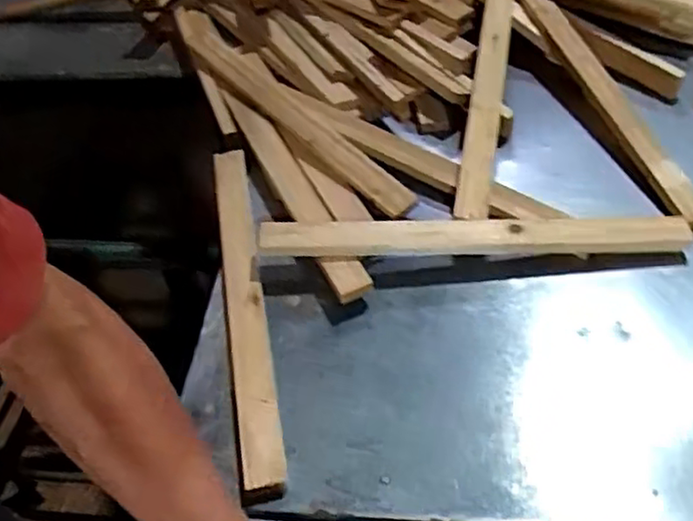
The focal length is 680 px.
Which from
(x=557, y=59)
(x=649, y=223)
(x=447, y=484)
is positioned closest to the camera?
(x=447, y=484)

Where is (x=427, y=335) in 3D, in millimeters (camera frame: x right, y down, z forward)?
(88, 81, 741)

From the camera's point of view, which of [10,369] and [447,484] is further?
[447,484]

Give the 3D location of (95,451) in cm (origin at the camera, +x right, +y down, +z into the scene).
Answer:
(-16.4, 12.5, 45.4)

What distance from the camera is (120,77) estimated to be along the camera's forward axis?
1.192 meters

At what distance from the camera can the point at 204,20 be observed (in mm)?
1181

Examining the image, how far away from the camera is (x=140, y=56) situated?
1.228 meters

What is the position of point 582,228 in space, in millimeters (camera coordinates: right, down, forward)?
(275, -37, 788)

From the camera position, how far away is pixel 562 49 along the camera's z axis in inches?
39.49

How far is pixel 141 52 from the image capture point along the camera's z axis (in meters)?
1.228

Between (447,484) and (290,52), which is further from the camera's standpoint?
(290,52)

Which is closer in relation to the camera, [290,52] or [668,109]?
[668,109]

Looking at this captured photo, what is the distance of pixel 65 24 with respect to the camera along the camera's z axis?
1.382m

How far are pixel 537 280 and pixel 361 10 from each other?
1.700 feet

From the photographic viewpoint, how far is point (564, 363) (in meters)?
0.702

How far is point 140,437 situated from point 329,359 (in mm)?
305

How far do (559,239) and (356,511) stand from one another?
380mm

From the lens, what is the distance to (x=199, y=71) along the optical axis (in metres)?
1.026

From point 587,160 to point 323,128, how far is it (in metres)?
0.355

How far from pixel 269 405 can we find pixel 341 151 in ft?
1.176

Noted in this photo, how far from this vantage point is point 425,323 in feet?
2.469

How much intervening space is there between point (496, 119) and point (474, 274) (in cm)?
25.7

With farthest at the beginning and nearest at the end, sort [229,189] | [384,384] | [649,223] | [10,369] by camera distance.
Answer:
[229,189], [649,223], [384,384], [10,369]
